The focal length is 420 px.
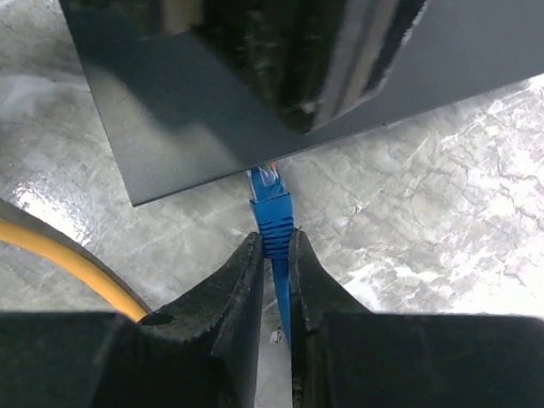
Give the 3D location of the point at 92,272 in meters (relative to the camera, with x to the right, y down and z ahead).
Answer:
(-0.059, 0.023, 0.143)

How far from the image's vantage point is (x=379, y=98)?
131mm

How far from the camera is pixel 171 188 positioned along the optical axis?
0.442 ft

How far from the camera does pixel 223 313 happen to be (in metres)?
0.077

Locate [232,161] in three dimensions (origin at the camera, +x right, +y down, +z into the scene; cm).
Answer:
(-1.3, -1.4, 13.5)

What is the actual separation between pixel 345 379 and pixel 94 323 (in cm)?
2.0

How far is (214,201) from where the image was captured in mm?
151

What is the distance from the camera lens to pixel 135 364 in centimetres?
3.5

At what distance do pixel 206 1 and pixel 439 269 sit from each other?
5.69 inches

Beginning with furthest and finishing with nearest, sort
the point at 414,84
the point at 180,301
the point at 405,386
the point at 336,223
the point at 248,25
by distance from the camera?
the point at 336,223
the point at 414,84
the point at 180,301
the point at 248,25
the point at 405,386

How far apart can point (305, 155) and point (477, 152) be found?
7.3 centimetres

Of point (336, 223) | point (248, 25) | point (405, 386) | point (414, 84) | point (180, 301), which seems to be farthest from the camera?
point (336, 223)

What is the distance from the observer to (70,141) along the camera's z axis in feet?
0.463

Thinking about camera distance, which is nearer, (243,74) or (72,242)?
(243,74)

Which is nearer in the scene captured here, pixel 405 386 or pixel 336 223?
pixel 405 386

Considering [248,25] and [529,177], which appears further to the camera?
[529,177]

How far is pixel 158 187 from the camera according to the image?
0.134m

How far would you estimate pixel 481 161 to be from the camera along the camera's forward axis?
0.168m

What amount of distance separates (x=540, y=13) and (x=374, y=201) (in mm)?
84

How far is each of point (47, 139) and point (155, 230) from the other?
0.046m

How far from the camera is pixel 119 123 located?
130 millimetres

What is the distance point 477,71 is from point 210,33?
104 mm

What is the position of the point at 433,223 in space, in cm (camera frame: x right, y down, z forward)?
(6.5, 0.8, 16.7)
